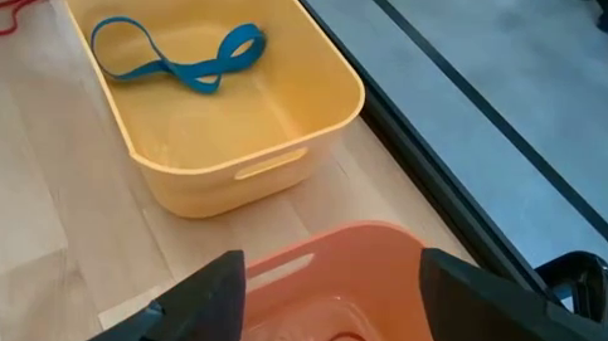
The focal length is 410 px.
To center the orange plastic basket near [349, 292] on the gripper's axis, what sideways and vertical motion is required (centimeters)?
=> The in-plane displacement from the gripper axis to the orange plastic basket near [349, 292] amounts to 2.7 centimeters to the right and 8.4 centimeters down.
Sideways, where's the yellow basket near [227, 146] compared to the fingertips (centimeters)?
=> For the yellow basket near [227, 146]: 5.7 centimeters to the left.
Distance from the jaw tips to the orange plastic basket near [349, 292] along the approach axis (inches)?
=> Roughly 4.7 inches.
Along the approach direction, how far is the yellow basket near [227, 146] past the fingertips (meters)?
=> Close to 0.206 meters.
